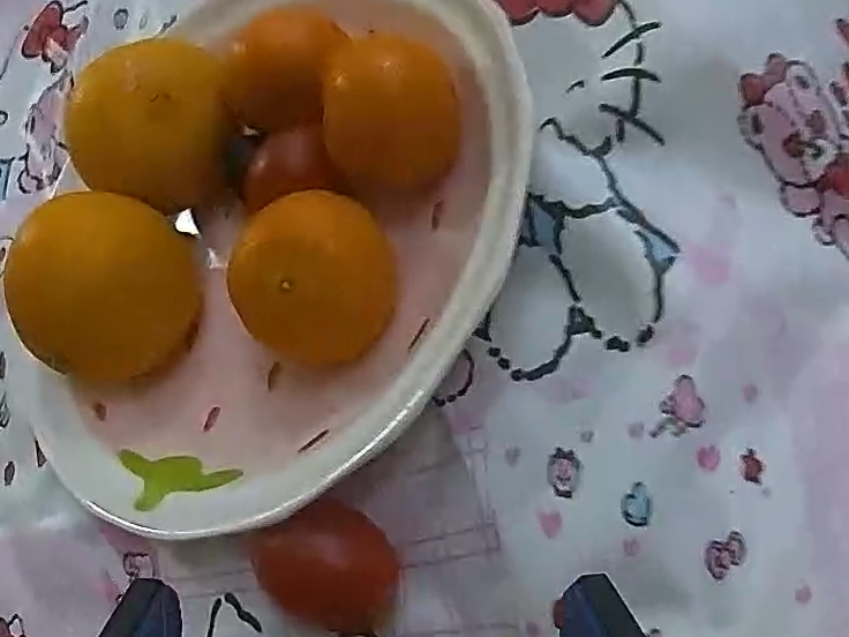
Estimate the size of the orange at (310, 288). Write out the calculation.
Physical size ≈ 4.5 cm
Endpoints: (310, 190), (310, 366)
Size in pixels = 366 - 190 = 176 px
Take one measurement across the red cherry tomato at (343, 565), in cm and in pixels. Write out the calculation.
Physical size ≈ 3.1 cm
Endpoints: (277, 603), (388, 540)
Size in pixels = √((388 - 277)² + (603 - 540)²) = 128 px
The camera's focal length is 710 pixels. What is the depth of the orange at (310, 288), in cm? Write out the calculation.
Distance = focal length × physical size / size in pixels = 710 × 4.5 / 176 = 18.2 cm
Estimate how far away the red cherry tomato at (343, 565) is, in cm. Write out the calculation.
Distance = focal length × physical size / size in pixels = 710 × 3.1 / 128 = 17.2 cm
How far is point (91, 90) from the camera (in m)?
0.204
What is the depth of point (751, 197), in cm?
14.4
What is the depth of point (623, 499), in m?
0.143
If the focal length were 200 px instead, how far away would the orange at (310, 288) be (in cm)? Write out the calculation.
Distance = focal length × physical size / size in pixels = 200 × 4.5 / 176 = 5.1 cm
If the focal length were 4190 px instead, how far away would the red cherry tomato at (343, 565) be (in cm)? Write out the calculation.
Distance = focal length × physical size / size in pixels = 4190 × 3.1 / 128 = 101.5 cm
